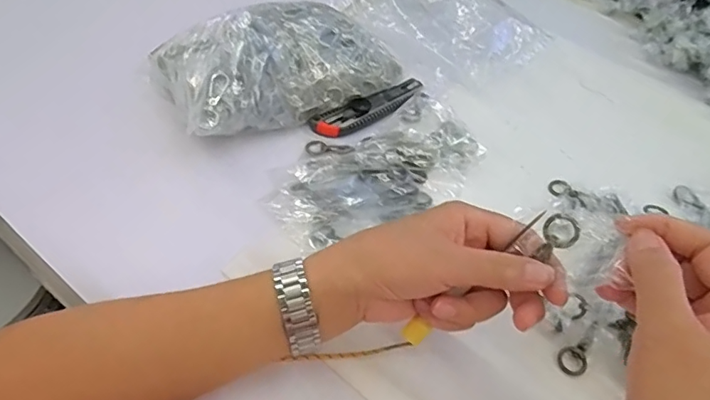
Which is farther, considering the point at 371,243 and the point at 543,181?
the point at 543,181

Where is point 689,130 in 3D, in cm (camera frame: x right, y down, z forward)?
(40.3, -8.4, 60.3)

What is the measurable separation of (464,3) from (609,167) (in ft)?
0.928

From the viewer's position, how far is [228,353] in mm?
329

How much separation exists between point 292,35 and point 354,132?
0.121 m

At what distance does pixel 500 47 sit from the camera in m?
0.632

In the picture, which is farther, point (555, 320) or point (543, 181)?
point (543, 181)

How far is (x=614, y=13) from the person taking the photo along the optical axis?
772 mm

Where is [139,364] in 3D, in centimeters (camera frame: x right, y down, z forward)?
(-13.0, 9.9, 30.3)

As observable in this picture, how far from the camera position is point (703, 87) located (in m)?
0.664

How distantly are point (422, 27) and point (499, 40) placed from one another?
9.8 cm

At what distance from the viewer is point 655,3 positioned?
0.719 m

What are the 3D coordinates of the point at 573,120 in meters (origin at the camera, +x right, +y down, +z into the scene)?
(0.261, -0.095, 0.600)

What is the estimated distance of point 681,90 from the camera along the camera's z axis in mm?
658

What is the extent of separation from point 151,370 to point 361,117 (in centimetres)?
33.6

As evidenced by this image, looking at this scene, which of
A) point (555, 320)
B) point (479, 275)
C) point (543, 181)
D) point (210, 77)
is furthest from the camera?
point (543, 181)

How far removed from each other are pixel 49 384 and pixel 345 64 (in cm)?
38.4

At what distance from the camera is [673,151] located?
22.74 inches

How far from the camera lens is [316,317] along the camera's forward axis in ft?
1.075

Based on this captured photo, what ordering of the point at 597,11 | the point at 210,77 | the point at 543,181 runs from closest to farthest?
the point at 210,77
the point at 543,181
the point at 597,11

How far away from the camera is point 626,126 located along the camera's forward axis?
60.0 centimetres

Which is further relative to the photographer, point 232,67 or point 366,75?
point 366,75

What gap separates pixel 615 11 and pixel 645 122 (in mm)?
258
